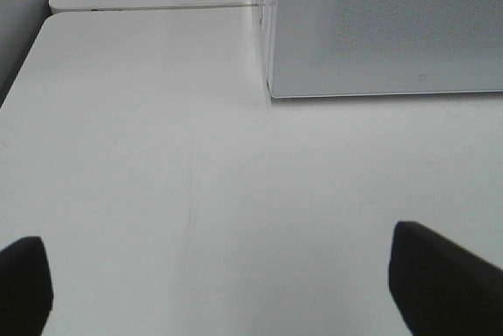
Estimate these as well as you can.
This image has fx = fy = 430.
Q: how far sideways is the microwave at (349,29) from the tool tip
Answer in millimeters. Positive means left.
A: -138
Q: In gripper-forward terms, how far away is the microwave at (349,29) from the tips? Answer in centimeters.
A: 36.6
